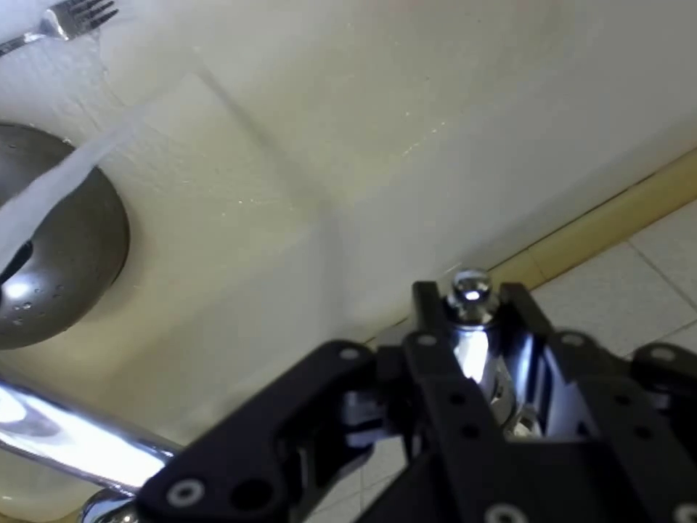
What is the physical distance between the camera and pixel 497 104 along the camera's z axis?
18.48 inches

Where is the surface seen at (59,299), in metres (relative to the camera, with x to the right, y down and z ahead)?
(-0.242, 0.032, 0.457)

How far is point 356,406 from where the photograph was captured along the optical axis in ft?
0.382

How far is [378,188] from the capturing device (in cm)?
50.8

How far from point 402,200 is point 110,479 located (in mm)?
372

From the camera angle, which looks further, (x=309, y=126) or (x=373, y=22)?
(x=309, y=126)

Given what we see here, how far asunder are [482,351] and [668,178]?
265 millimetres

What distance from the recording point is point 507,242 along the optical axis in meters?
0.378

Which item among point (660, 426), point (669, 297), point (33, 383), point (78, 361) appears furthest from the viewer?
point (78, 361)

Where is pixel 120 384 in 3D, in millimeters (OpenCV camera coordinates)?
(-242, 131, 576)

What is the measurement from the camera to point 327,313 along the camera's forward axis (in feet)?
1.806

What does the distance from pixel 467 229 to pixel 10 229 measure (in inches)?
15.20

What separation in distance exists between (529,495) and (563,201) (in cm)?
32.7

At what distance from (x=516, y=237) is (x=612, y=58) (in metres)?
0.175

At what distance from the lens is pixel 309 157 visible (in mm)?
501

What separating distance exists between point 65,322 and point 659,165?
1.606ft

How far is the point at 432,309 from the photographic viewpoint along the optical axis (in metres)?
0.146

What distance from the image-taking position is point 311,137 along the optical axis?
0.493 meters

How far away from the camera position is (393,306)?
0.542 metres

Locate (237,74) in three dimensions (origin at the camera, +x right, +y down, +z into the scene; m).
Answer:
(-0.097, -0.163, 0.469)

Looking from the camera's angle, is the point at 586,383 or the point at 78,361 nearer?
the point at 586,383

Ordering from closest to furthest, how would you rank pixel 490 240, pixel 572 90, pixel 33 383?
pixel 33 383
pixel 490 240
pixel 572 90

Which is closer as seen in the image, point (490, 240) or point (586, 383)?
point (586, 383)
